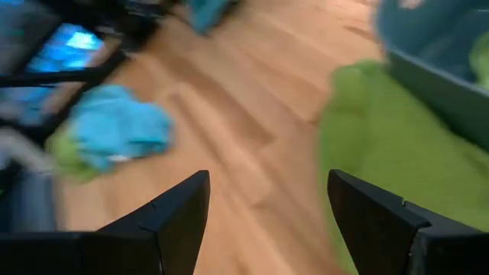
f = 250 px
**How far is the light blue towel at (x=121, y=127) from the end of the gripper fingers? Round it.**
42 centimeters.

**If the hand keeps moving straight where it points, how far until the fingertips are level with the green towel at (x=387, y=142)? Round it.**
10 centimeters.

**How should I move, left or right, to get my gripper in line with the green towel at (x=387, y=142)?**
Right.

